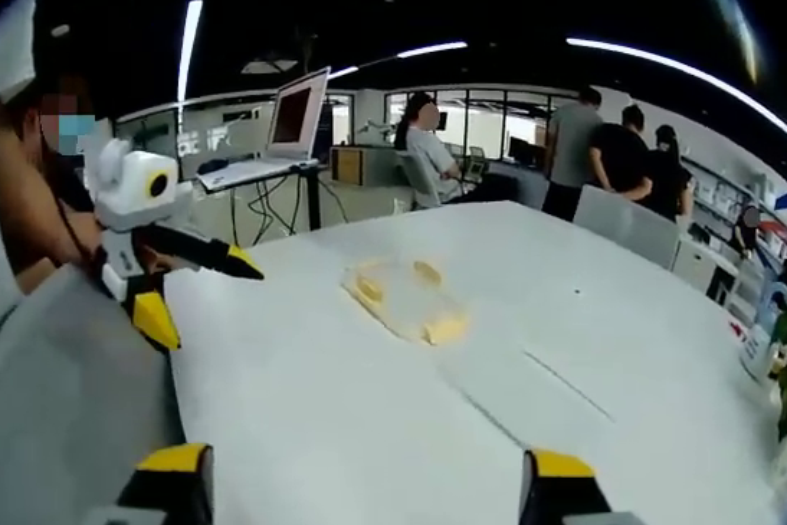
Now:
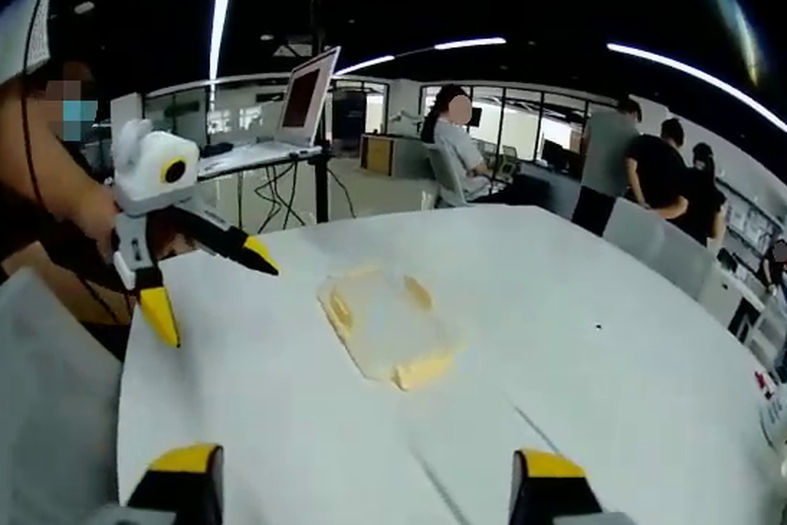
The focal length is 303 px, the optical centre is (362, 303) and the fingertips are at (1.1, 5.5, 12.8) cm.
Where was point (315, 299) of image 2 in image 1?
[339, 287]
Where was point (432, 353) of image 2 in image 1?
[449, 317]
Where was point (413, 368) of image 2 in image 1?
[438, 328]
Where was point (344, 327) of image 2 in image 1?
[375, 302]
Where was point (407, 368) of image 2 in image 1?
[434, 328]
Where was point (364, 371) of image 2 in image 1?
[397, 333]
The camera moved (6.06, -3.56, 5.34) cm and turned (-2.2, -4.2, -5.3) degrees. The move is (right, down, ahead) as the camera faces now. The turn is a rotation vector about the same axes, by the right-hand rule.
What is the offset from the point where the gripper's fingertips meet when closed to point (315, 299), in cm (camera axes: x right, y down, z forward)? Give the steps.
Same point in image 1: (339, 287)
Lens distortion: small
With the camera's turn undone = (339, 287) rotated by (2.2, 4.2, 5.3) degrees = (363, 274)
Parallax in x = 363 - 315 = 48 px
Pixels from centre = 363 - 362 = 1 px
Depth = (focal length × move right - pixels from centre × move ahead) / parallax = (303 × 6.06 - 1 × 5.34) / 48 = (1836.18 - 5.34) / 48 = 1830.84 / 48 = 38.1 cm
Right of the camera = (x - centre x) × depth / focal length = (315 - 362) × 38.1 / 303 = -5.9 cm
Down from the camera = (y - centre y) × depth / focal length = (299 - 303) × 38.1 / 303 = -0.5 cm
Offset = (right, down, depth) - fingertips = (-5.9, -0.5, 38.1) - (1.1, 5.5, 12.8) = (-7.0, -6.0, 25.3) cm
Between the fingers? no
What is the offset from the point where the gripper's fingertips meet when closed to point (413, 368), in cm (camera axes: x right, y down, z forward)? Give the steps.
Same point in image 1: (438, 328)
Lens distortion: small
With the camera's turn undone = (438, 328) rotated by (2.2, 4.2, 5.3) degrees = (460, 325)
Parallax in x = 460 - 413 = 47 px
Pixels from centre = 460 - 362 = 98 px
Depth = (focal length × move right - pixels from centre × move ahead) / parallax = (303 × 6.06 - 98 × 5.34) / 47 = (1836.18 - 523.32) / 47 = 1312.86 / 47 = 27.9 cm
Right of the camera ≈ 4.9 cm
Down from the camera ≈ 6.2 cm
Offset = (right, down, depth) - fingertips = (4.9, 6.2, 27.9) - (1.1, 5.5, 12.8) = (3.8, 0.7, 15.1) cm
Between the fingers? no
